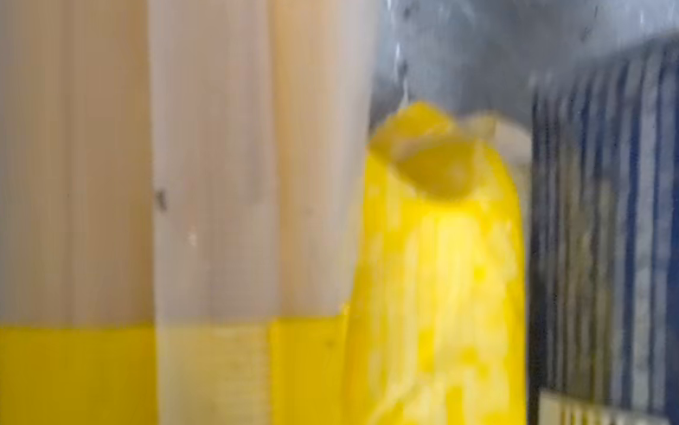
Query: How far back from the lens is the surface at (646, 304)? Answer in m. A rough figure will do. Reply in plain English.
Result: Looks like 0.11 m.
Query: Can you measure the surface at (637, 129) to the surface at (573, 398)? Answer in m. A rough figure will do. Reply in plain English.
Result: roughly 0.04 m
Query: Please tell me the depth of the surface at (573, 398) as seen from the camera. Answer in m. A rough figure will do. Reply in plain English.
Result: The depth is 0.11 m.
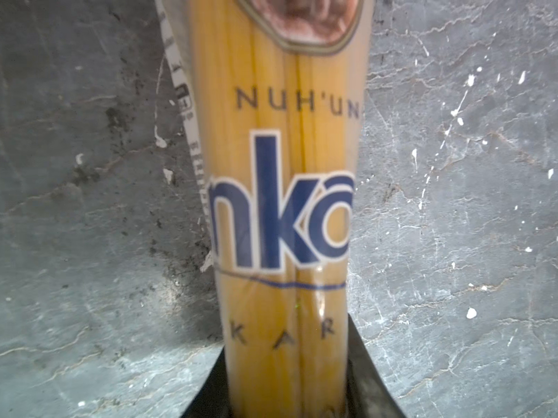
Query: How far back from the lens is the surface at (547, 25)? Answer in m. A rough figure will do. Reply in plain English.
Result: Looks like 0.12 m.
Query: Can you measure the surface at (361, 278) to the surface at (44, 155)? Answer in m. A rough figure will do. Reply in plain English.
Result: roughly 0.14 m
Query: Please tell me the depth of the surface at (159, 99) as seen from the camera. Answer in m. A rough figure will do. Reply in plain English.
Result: The depth is 0.09 m.
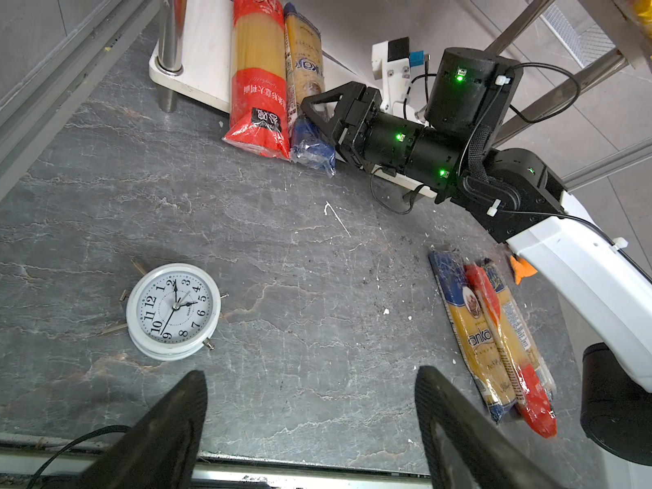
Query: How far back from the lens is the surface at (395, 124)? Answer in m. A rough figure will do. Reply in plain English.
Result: Looks like 0.31 m.
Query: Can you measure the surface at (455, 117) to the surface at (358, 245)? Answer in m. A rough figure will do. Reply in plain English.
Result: roughly 0.24 m
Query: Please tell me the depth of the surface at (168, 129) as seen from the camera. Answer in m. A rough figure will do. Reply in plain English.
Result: The depth is 0.35 m.
